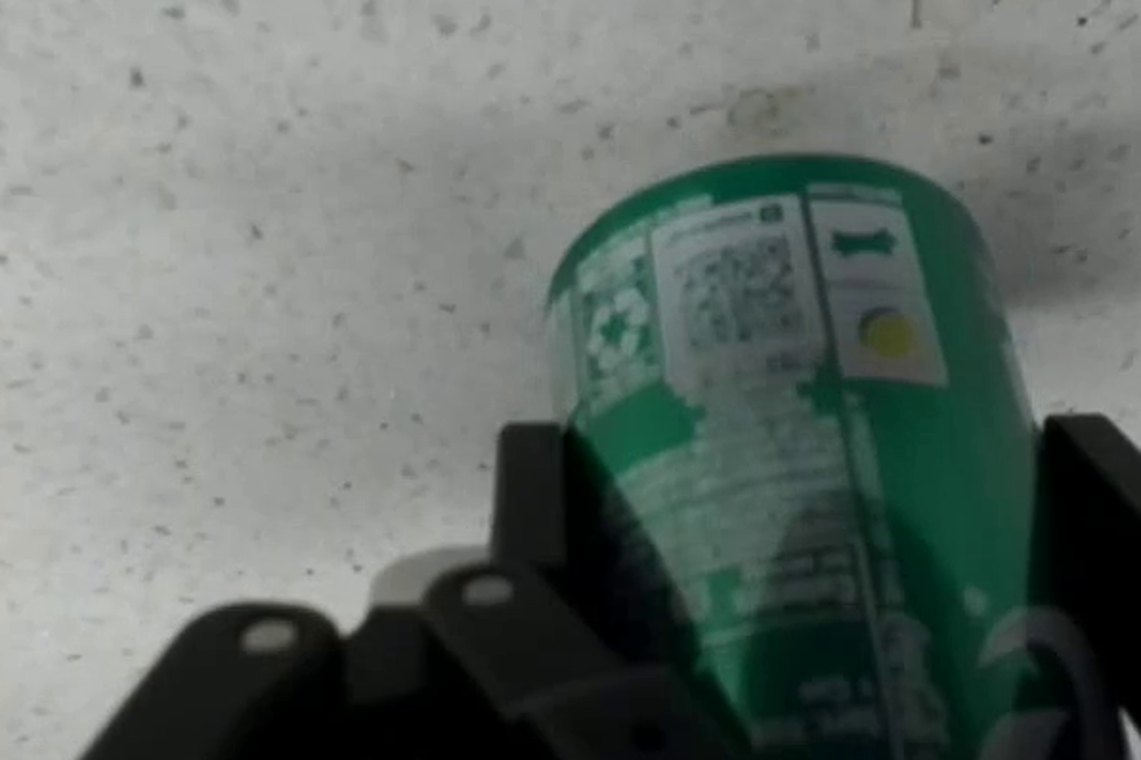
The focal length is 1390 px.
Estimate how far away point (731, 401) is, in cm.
14.7
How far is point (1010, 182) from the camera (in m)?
0.205
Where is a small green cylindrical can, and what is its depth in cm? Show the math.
Pixel: (786, 266)
Edges: (620, 545), (1032, 436)
Size in the image = sqrt((1032 - 620)^2 + (545 - 436)^2) = 426 px
True size: about 4.6 cm
Depth = focal length * true size / size in the image = 1390 * 4.6 / 426 = 15.0 cm
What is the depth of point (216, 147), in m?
0.183
